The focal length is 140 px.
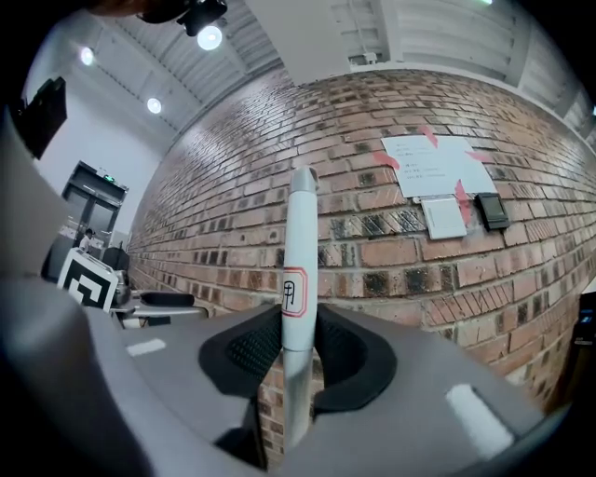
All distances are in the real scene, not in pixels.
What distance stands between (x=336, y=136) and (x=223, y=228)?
0.50 metres

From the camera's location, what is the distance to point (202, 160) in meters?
0.84

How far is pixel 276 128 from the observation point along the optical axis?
1.817ft

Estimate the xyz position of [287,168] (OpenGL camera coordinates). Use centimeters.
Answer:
(-4.0, 22.3, -42.6)

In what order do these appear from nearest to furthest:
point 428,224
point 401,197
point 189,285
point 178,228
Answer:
point 428,224 → point 401,197 → point 189,285 → point 178,228

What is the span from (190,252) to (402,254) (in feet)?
2.39

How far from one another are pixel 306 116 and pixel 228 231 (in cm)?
56.8

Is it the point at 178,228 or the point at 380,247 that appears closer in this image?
the point at 380,247

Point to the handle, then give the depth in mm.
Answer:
[298,280], 95 mm

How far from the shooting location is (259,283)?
0.34 metres

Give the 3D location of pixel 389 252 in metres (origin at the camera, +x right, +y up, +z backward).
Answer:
(0.175, -0.031, -0.246)

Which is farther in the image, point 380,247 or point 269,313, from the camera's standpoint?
point 380,247

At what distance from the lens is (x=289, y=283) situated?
0.10 meters

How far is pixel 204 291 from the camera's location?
16.24 inches

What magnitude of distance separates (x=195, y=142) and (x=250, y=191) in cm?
175.7

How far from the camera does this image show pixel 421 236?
228mm

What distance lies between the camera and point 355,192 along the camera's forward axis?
0.31m

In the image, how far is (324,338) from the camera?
8.8 cm
